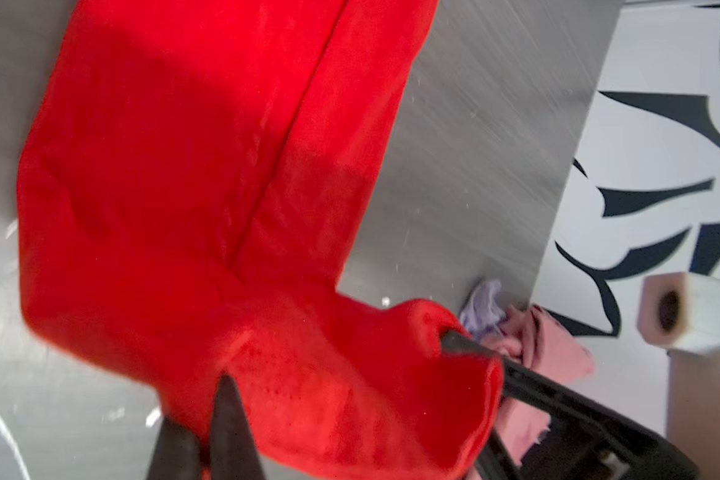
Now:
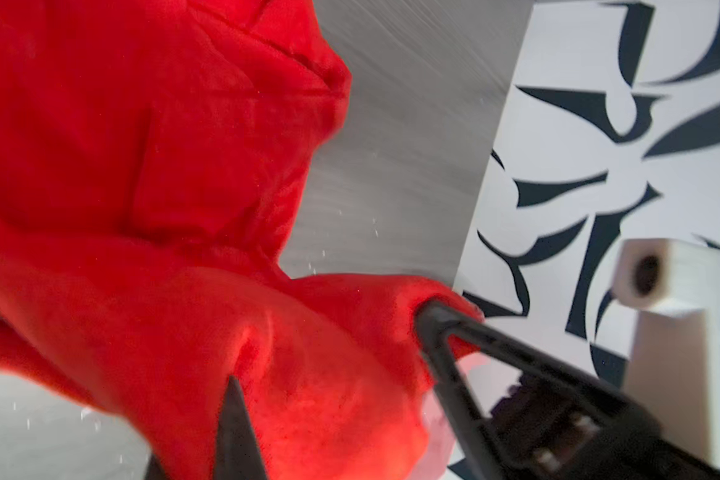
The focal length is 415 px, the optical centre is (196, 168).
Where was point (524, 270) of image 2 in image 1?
[613, 284]
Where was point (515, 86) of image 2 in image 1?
[599, 92]
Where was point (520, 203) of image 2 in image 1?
[607, 213]
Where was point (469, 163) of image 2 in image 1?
[555, 159]
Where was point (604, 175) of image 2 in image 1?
[709, 182]
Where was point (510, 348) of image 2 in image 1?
moved
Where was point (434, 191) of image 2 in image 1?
[522, 179]
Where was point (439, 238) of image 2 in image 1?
[523, 235]
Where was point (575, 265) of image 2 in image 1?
hidden
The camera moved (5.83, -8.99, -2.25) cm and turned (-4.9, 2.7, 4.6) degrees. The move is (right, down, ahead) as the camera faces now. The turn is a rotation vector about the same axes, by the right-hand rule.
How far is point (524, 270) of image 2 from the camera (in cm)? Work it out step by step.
In image 1: (613, 284)
Lens distortion: small
With the camera's turn undone = (613, 284) rotated by (4.9, -2.7, -4.6) degrees = (575, 212)
Shift in y = 212 - 270 = -58 px
Pixels from centre = 212 - 168 = 44 px
Depth = (focal length × move down - pixels from centre × move ahead) / shift = (415 × (-8.99) - 44 × (-2.25)) / (-58) = (-3730.85 - (-99)) / (-58) = -3631.85 / (-58) = 62.6 cm
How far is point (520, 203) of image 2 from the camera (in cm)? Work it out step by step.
In image 1: (607, 213)
Lens distortion: small
With the camera's turn undone = (607, 213) rotated by (4.9, -2.7, -4.6) degrees = (570, 145)
Shift in y = 145 - 203 = -58 px
Pixels from centre = 145 - 168 = -23 px
Depth = (focal length × move down - pixels from centre × move ahead) / shift = (415 × (-8.99) - (-23) × (-2.25)) / (-58) = (-3730.85 - 51.75) / (-58) = -3782.6 / (-58) = 65.2 cm
